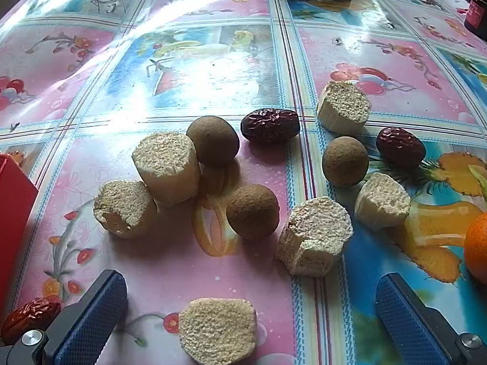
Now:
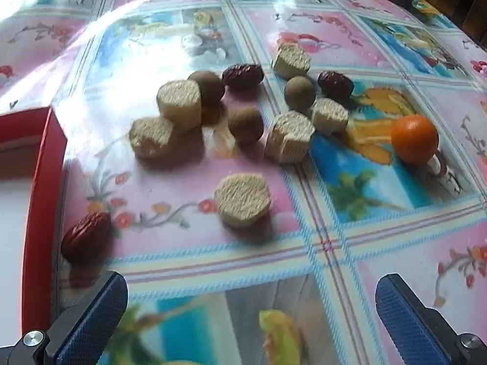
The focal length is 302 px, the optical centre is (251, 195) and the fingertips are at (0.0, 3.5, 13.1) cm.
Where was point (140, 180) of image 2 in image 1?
[105, 264]
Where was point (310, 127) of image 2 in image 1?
[346, 229]
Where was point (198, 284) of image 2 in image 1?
out of view
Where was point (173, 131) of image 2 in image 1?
[150, 206]
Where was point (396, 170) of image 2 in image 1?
[461, 291]
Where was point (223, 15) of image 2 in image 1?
[269, 36]
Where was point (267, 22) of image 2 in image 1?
[323, 49]
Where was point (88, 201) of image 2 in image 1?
[46, 276]
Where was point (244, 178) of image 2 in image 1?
[223, 306]
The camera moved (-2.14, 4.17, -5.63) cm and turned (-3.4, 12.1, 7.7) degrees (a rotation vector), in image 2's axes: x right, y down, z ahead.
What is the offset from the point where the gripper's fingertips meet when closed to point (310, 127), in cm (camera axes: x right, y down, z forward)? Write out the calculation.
Match in image 1: (346, 229)
Lens distortion: small
With the camera's turn undone = (346, 229) rotated by (3.4, -12.1, -7.7) degrees = (282, 202)
Parallax in y = 202 - 127 = 75 px
Pixels from centre = 202 - 195 = 7 px
Depth = (focal length * move down - pixels from centre * move ahead) / parallax = (302 * 4.17 - 7 * (-5.63)) / 75 = (1259.34 - (-39.41)) / 75 = 1298.75 / 75 = 17.3 cm
Right of the camera ~ 3.5 cm
Down from the camera ~ -4.0 cm
From the fingertips = (right, down, depth) - fingertips = (3.5, -4.0, 17.3) - (0.0, 3.5, 13.1) = (3.5, -7.5, 4.2) cm
Between the fingers? no
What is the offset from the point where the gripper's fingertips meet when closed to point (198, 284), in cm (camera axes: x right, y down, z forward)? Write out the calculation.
Match in image 1: out of view, so can't triangulate
Estimated depth ~ 13.4 cm
Right of the camera ~ -2.5 cm
Down from the camera ~ 4.1 cm
From the fingertips = (right, down, depth) - fingertips = (-2.5, 4.1, 13.4) - (0.0, 3.5, 13.1) = (-2.5, 0.6, 0.3) cm
Between the fingers? maybe
